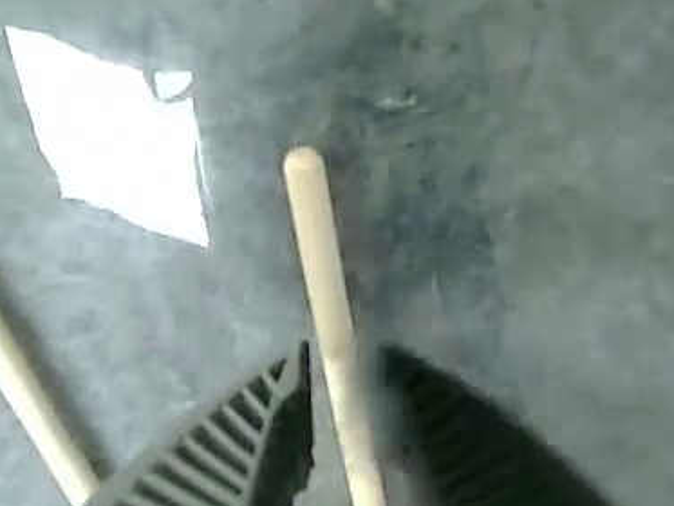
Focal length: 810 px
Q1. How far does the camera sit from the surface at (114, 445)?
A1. 15.2 centimeters

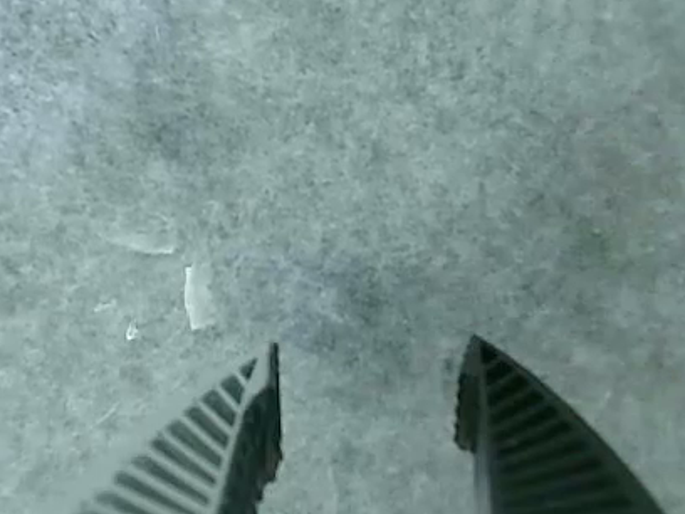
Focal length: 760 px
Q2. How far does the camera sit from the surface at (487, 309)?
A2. 15.4 centimeters

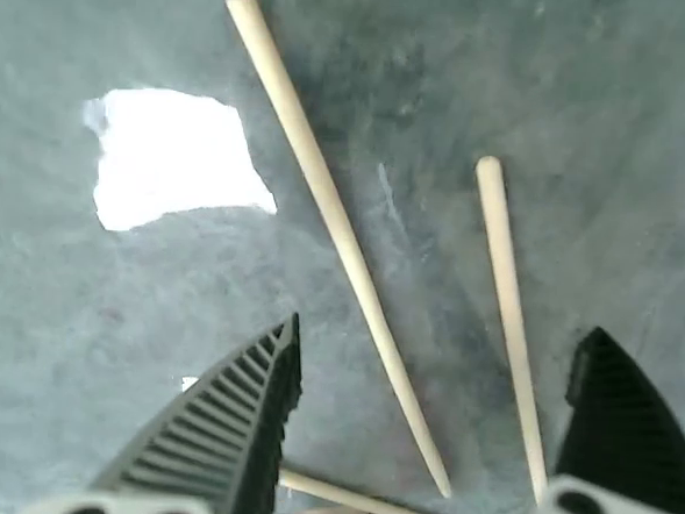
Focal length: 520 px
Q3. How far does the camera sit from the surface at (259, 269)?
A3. 15.0 centimeters

